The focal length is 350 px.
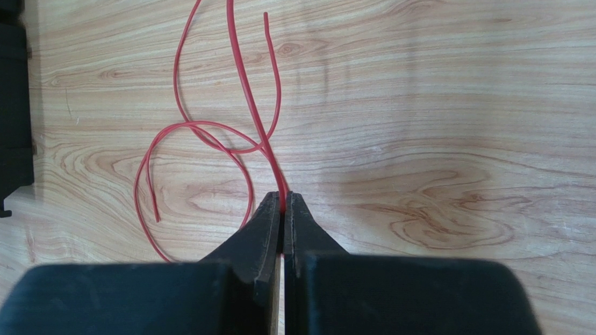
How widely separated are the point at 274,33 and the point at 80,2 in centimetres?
18.5

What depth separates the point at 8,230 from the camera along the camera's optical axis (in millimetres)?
358

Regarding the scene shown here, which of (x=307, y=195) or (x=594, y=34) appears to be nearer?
(x=594, y=34)

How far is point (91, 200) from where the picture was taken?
0.27 m

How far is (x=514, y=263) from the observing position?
13.6 centimetres

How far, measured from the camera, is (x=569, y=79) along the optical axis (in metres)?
0.12

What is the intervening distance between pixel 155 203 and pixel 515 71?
0.21 m

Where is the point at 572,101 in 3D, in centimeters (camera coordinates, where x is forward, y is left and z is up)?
(12.2, -9.4, 2.3)

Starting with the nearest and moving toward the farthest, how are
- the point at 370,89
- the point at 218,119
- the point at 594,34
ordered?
the point at 594,34 → the point at 370,89 → the point at 218,119

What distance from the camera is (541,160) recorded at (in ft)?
0.42

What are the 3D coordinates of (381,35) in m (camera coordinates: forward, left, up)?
(0.151, -0.036, 0.058)

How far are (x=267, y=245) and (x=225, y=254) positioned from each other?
0.040 feet

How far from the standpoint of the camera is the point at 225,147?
7.77 inches

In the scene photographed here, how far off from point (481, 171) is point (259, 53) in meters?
0.12

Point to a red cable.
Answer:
[245,82]

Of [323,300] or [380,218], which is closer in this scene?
[323,300]

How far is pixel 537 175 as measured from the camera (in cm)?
12.9

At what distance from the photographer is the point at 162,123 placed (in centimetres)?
22.4
